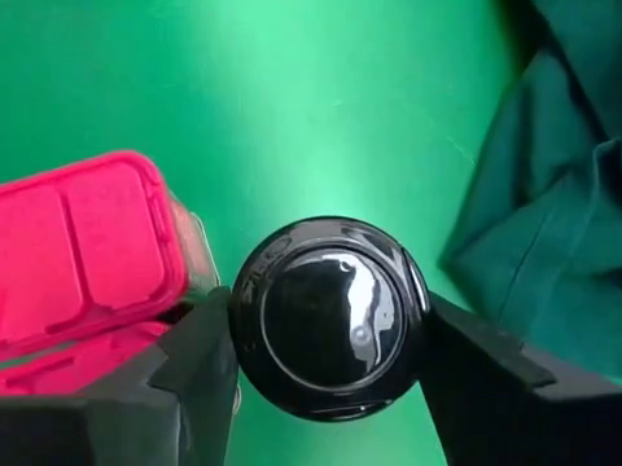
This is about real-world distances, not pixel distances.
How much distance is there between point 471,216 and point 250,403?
133mm

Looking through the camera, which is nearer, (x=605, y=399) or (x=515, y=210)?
(x=605, y=399)

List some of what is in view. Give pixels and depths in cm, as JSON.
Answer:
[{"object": "green cloth", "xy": [591, 194], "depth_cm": 18.1}]

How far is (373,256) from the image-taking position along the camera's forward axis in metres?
0.093

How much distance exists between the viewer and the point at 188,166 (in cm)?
20.3

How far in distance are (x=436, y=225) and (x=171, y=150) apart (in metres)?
0.135

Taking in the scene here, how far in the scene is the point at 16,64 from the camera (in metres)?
0.205

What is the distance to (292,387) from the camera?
8.9 cm

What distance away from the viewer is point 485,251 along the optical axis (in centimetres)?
18.8

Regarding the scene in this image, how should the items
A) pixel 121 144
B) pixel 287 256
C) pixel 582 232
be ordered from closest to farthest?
pixel 287 256, pixel 582 232, pixel 121 144

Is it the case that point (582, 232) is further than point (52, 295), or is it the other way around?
point (582, 232)

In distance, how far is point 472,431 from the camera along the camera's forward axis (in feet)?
0.252

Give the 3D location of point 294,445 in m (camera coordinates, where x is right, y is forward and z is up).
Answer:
(-0.007, 0.184, -0.094)

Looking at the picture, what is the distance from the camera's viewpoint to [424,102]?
21.9 centimetres

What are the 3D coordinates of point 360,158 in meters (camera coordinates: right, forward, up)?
(0.024, 0.211, 0.037)

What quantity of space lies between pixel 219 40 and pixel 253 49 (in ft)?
0.060

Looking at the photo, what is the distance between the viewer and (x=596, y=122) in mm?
193
